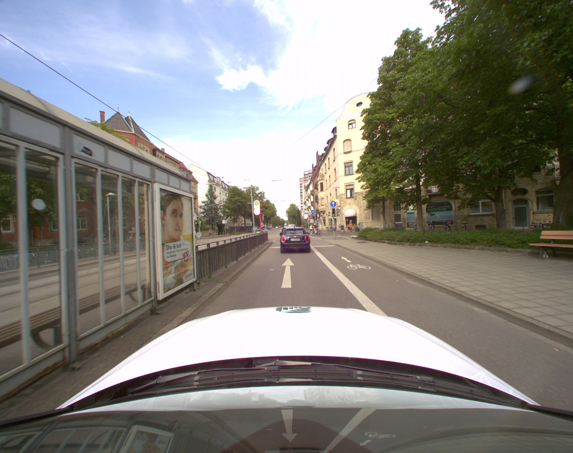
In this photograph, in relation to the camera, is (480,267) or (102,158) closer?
(102,158)

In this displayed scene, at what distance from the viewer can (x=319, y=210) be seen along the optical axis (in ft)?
161

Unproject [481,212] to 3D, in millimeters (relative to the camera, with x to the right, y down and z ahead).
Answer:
(20413, -1321, 22923)

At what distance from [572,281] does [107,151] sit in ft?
27.7

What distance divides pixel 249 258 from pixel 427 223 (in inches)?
1020

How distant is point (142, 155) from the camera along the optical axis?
125 inches

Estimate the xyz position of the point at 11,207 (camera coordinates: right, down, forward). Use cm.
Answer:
(-221, -14, 170)

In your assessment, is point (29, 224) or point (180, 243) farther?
point (180, 243)

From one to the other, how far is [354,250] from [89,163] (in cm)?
1106

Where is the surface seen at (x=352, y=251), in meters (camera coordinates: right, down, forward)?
(3.38, 1.40, 11.72)

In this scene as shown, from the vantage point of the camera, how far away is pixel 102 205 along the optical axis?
2.50 m

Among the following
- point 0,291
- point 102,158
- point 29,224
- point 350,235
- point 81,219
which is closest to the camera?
point 0,291

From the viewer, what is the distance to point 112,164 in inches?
105

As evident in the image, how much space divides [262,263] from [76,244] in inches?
257

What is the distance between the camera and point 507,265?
5.98 meters

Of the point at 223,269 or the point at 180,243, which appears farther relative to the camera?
the point at 223,269

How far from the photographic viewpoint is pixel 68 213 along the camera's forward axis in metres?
2.13

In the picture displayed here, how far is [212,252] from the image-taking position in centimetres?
603

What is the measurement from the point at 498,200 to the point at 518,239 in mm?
15467

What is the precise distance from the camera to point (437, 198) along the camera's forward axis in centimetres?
2586

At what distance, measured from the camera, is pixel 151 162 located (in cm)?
343

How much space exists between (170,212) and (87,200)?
4.88 feet

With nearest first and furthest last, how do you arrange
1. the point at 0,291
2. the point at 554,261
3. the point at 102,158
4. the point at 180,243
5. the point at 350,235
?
the point at 0,291, the point at 102,158, the point at 180,243, the point at 554,261, the point at 350,235
